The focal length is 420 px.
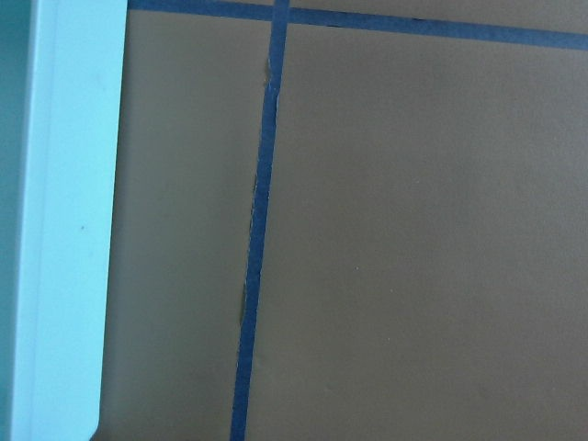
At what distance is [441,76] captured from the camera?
28.3 centimetres

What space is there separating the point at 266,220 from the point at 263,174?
0.031m

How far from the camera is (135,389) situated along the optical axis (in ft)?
0.975

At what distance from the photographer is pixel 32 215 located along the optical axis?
0.180 meters

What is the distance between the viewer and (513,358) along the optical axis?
0.953ft

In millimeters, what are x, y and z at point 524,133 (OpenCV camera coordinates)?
(154, -57, 284)

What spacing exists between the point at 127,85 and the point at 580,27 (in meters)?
0.306

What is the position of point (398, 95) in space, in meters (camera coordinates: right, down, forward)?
(0.070, -0.083, 0.284)

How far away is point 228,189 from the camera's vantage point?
0.290 metres

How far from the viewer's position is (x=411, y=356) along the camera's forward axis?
29.2cm

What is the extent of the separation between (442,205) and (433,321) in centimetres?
8.0

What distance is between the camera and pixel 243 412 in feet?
0.972

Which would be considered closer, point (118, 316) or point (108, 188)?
point (108, 188)

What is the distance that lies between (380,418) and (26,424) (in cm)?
21.4

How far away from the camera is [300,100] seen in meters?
0.286

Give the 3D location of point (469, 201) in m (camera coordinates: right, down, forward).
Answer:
(0.119, -0.012, 0.286)

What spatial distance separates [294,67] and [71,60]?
138mm

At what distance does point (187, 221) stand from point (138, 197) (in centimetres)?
3.8

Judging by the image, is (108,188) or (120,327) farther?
(120,327)

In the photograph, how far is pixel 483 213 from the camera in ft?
0.940
